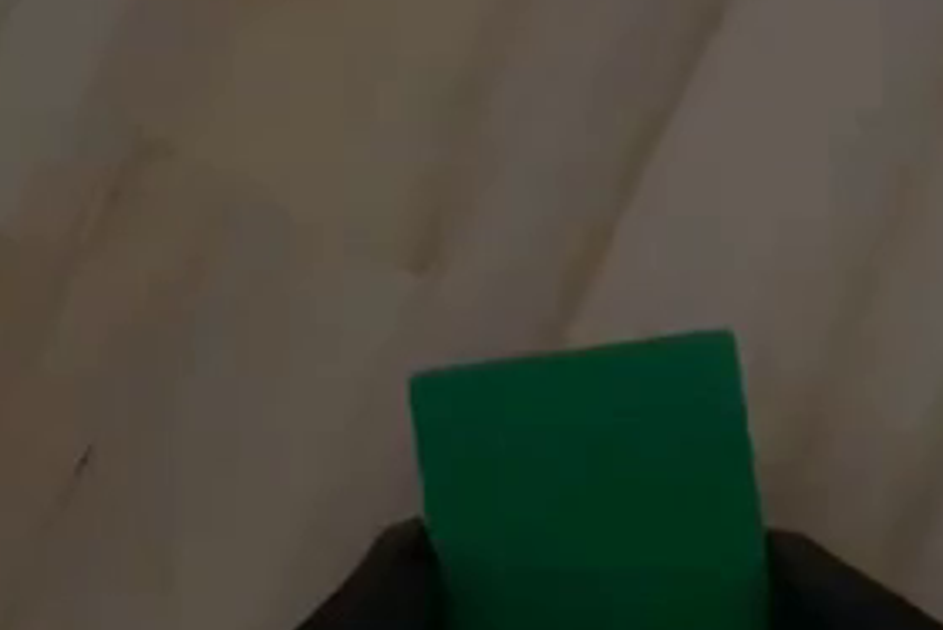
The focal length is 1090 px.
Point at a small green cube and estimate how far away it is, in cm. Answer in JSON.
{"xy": [584, 446], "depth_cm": 10.1}
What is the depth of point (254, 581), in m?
0.15
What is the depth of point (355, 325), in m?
0.15
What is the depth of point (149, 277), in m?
0.15
